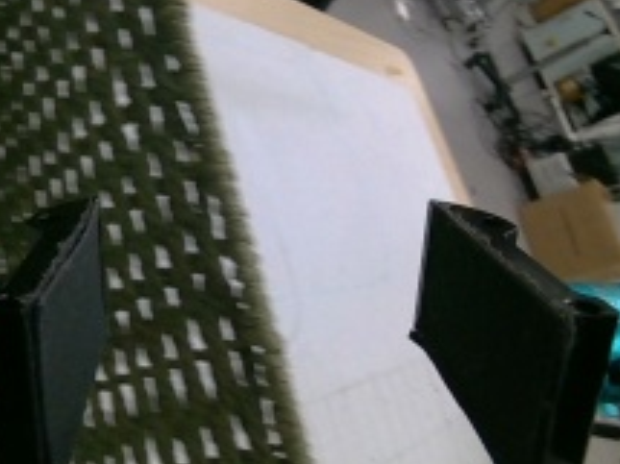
Query: Estimate the depth separation of pixel [471, 64] relative to pixel [113, 390]. Roughly is fine.
Result: Approximately 3.38 meters
Query: Depth estimate for pixel [148, 93], please. Roughly is fine.
Result: Approximately 0.17 meters
Query: closest to cam between pixel [237, 113] and pixel [119, 180]?
Result: Pixel [119, 180]
Query: Find the depth of pixel [139, 318]. Roughly is fine.
Result: Approximately 0.17 meters
Query: How far into the scene is pixel [284, 229], counting from the camera? Roughly is fine.
Result: Approximately 0.39 meters
Query: what's the real distance pixel [237, 113] to pixel [471, 64]
Roughly is fine.
Result: Approximately 3.38 meters
Query: need distance pixel [148, 93] to pixel [139, 318]
Roughly is fine.
Result: Approximately 0.06 meters
